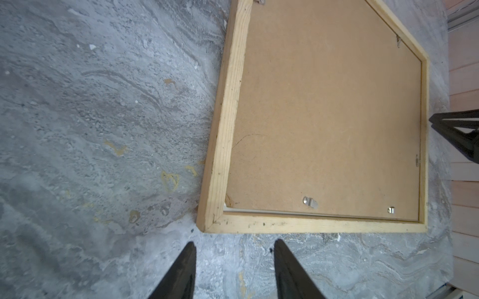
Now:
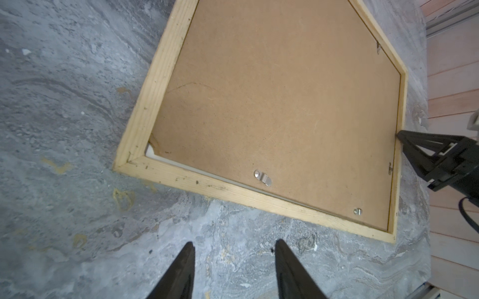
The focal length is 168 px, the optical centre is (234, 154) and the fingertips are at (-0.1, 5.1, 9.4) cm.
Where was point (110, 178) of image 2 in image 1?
[159, 161]
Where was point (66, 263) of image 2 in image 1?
[124, 235]
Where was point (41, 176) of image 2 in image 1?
[104, 157]
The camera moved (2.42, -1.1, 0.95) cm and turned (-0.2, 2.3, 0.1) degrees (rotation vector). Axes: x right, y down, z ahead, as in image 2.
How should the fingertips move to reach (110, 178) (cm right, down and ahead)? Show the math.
Match in image 1: (159, 161)
Lens distortion: small
Corrected for the turn = (159, 161) rotated by (0.2, -2.3, -0.1) degrees = (151, 161)
Disparity in x = 151 - 110 = 41 px
Pixels from centre = 151 - 234 = -83 px
Depth = (focal length × move right - pixels from centre × move ahead) / disparity = (168 × 2.42 - (-83) × 0.95) / 41 = (406.56 - (-78.85)) / 41 = 485.41 / 41 = 11.8 cm
Right of the camera = (x - centre x) × depth / focal length = (110 - 234) × 11.8 / 168 = -8.7 cm
Down from the camera = (y - centre y) × depth / focal length = (178 - 154) × 11.8 / 168 = 1.7 cm
From the fingertips = (right, down, depth) - fingertips = (-8.7, 1.7, 11.8) - (-0.1, 5.1, 9.4) = (-8.6, -3.4, 2.4) cm
Between the fingers? no
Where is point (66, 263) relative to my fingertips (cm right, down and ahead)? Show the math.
Match in image 1: (124, 235)
Lens distortion: small
Corrected for the turn = (124, 235) rotated by (0.2, -2.3, -0.1) degrees = (114, 237)
Disparity in x = 114 - 66 = 48 px
Pixels from centre = 114 - 234 = -120 px
Depth = (focal length × move right - pixels from centre × move ahead) / disparity = (168 × 2.42 - (-120) × 0.95) / 48 = (406.56 - (-114)) / 48 = 520.56 / 48 = 10.8 cm
Right of the camera ≈ -10.8 cm
Down from the camera ≈ 6.5 cm
From the fingertips = (right, down, depth) - fingertips = (-10.8, 6.5, 10.8) - (-0.1, 5.1, 9.4) = (-10.7, 1.4, 1.4) cm
Between the fingers? no
